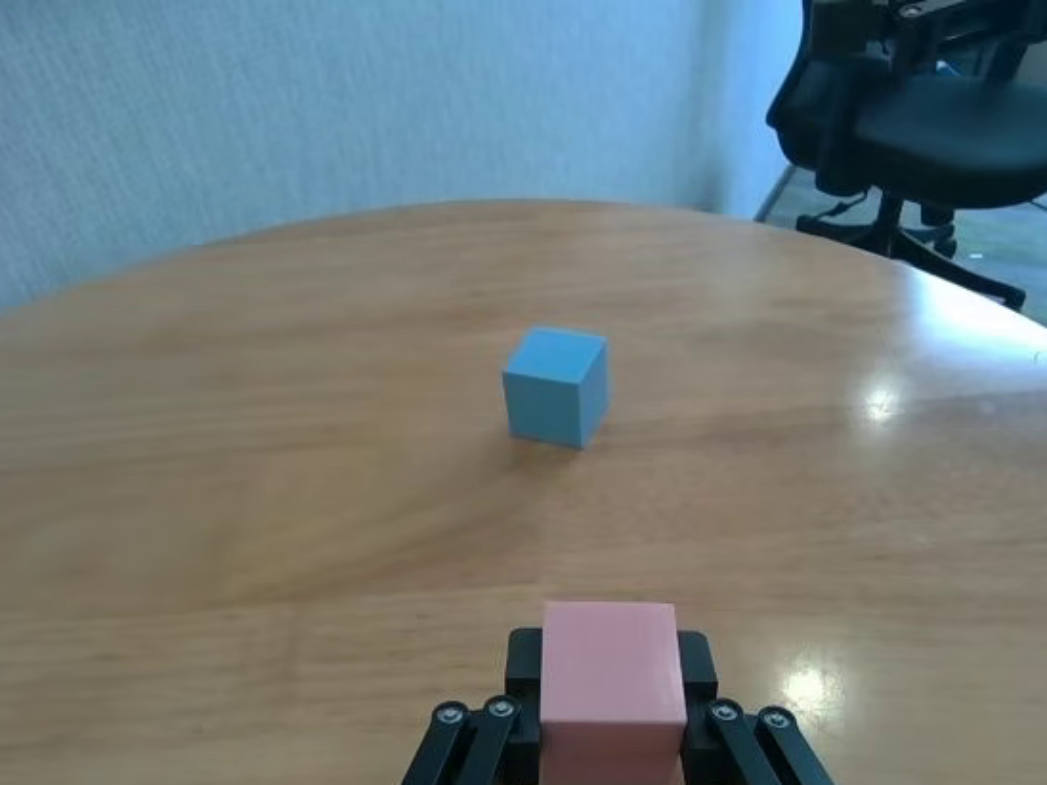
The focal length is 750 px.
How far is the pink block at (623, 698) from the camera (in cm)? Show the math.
Real size ≈ 2.8 cm
Edges: (541, 698), (683, 698)
Size in the image = 683 − 541 = 142 px
Depth = focal length × real size ÷ size in the image = 750 × 2.8 ÷ 142 = 14.8 cm
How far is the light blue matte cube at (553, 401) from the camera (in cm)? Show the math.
Real size ≈ 4.2 cm
Edges: (548, 442), (564, 330)
Size in the image = √((564 − 548)² + (442 − 330)²) = 113 px
Depth = focal length × real size ÷ size in the image = 750 × 4.2 ÷ 113 = 27.9 cm
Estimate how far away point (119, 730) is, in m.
0.201
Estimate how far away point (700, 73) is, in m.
1.351
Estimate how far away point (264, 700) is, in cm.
20.6
